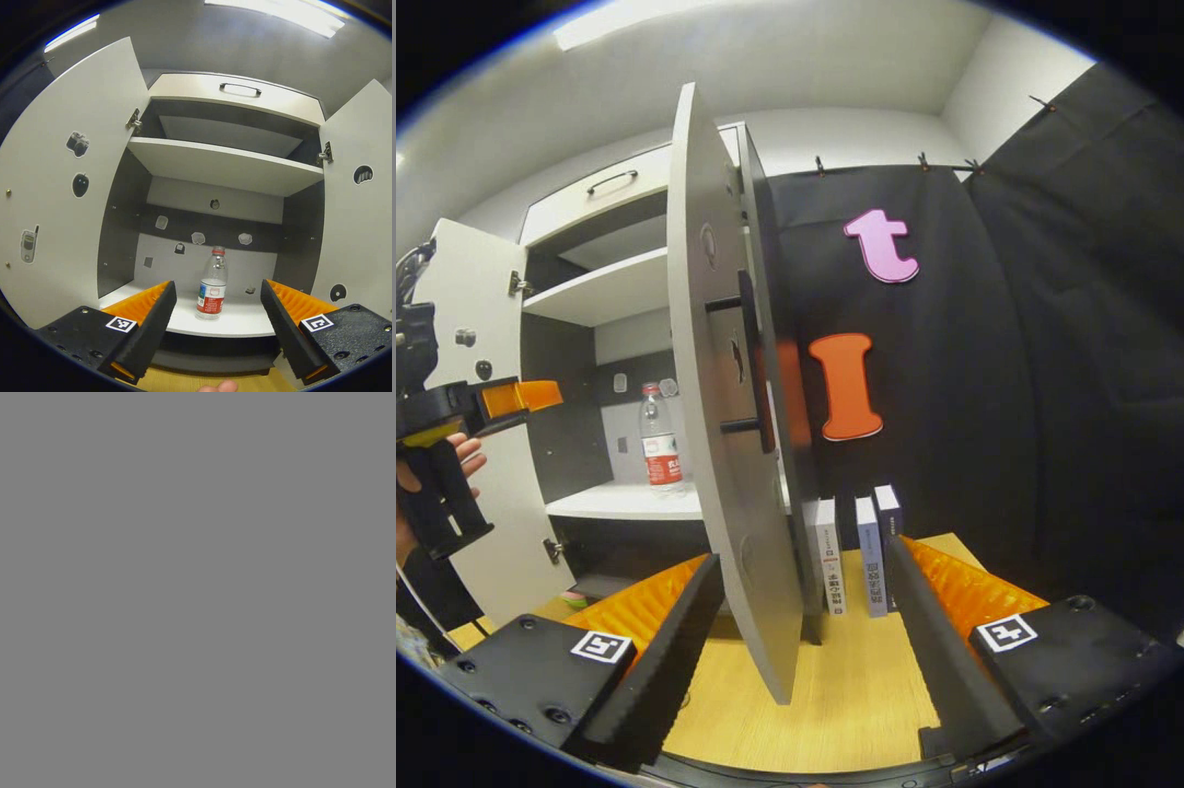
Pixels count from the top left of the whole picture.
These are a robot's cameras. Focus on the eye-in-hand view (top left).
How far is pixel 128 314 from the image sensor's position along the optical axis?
8.2cm

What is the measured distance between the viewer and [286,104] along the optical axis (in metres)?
0.360

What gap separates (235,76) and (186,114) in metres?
0.201

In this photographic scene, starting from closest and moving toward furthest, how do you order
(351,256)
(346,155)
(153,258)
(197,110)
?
(351,256) → (346,155) → (197,110) → (153,258)

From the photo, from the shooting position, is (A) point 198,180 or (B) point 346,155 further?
(A) point 198,180

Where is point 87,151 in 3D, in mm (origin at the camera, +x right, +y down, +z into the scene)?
(-178, -82, 236)

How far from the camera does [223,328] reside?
0.957 ft

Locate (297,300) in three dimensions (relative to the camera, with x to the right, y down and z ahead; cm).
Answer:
(6.8, 8.4, 8.5)

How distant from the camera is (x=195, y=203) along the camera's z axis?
23.17 inches

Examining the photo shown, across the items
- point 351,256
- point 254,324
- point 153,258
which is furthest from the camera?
point 153,258

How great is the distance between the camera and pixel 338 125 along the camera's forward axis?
26.1 cm

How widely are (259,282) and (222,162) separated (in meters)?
0.471

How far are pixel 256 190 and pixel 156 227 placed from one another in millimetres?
365

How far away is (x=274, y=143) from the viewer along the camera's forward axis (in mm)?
507

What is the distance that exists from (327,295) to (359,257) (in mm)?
112

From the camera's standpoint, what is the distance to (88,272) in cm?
26.1

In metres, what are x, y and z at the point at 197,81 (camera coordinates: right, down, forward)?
(-0.010, -0.366, 0.393)

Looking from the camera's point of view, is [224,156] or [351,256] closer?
[351,256]

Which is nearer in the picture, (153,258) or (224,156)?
(224,156)

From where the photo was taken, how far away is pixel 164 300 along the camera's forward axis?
11.1cm

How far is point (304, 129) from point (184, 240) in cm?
53.7

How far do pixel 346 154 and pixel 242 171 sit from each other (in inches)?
10.14

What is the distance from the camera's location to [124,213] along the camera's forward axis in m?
0.446
